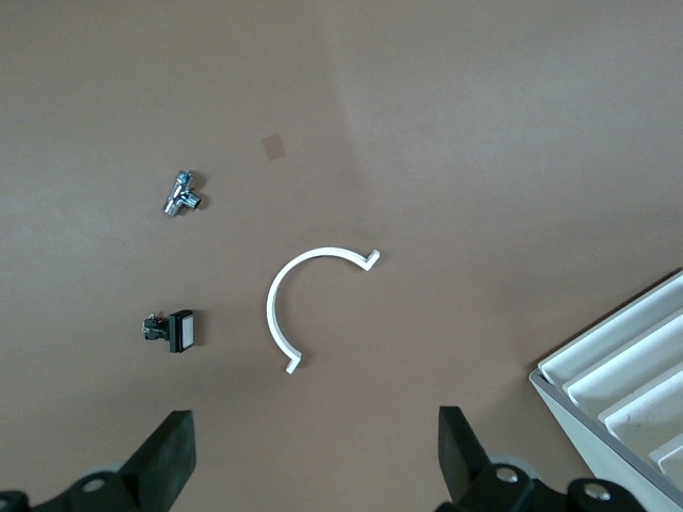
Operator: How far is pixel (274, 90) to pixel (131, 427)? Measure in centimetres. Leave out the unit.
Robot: 49.3
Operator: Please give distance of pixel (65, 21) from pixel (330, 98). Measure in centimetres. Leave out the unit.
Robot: 34.0
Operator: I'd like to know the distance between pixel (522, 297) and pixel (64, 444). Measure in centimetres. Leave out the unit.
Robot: 65.9
